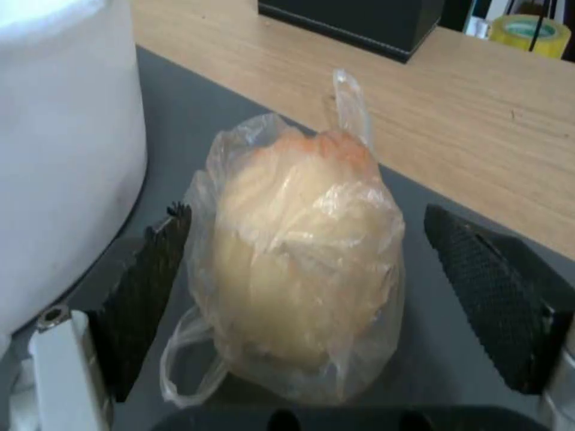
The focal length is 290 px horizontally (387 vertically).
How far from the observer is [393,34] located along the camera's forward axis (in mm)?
290

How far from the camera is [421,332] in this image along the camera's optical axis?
12.4cm

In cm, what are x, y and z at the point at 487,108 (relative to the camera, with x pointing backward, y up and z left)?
(-22.6, 6.3, -15.6)

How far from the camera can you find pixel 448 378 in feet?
0.375

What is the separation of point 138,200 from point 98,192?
3.1 centimetres

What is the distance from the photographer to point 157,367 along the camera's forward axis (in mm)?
117

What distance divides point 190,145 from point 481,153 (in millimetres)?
195

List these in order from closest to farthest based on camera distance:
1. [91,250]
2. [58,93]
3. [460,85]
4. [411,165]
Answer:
[58,93]
[91,250]
[411,165]
[460,85]

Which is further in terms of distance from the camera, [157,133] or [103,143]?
[157,133]

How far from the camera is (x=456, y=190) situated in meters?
0.173

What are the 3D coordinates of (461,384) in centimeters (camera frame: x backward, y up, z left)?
(-11.3, -5.0, -6.8)

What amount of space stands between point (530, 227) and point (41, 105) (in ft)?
0.757

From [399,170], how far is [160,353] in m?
0.153

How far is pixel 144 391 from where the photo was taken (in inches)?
4.40

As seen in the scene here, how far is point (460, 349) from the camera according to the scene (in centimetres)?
12.0

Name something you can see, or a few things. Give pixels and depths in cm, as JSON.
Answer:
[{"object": "black box", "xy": [359, 18], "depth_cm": 30.9}]

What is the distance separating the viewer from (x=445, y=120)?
0.217 meters

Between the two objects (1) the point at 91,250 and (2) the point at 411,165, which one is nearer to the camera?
(1) the point at 91,250
